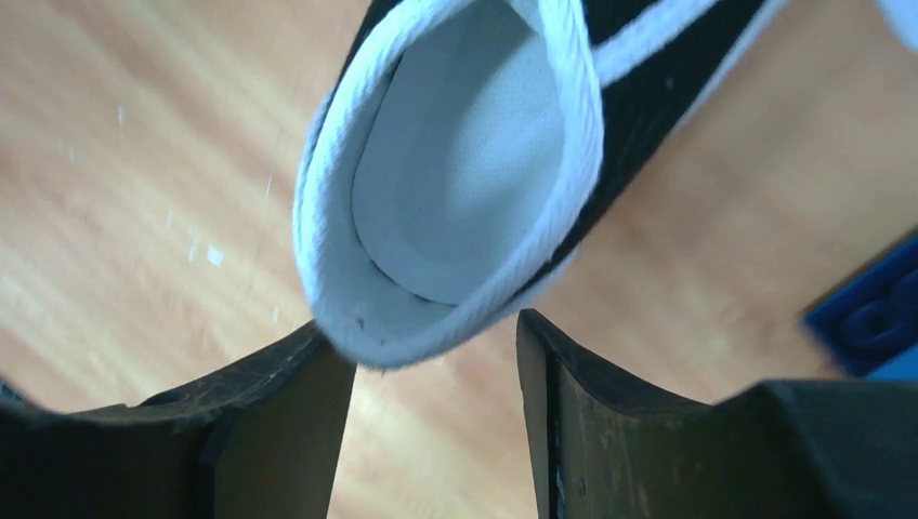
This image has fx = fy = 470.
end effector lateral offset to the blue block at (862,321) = right by 0.129 m
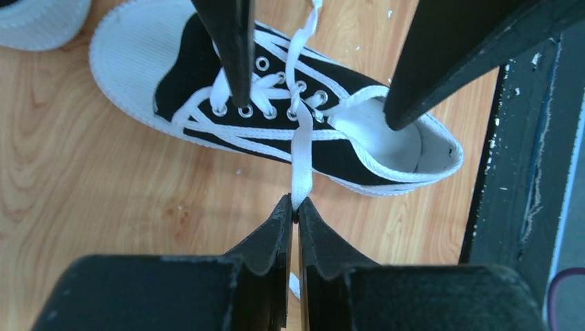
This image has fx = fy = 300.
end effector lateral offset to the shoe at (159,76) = left by 0.082 m
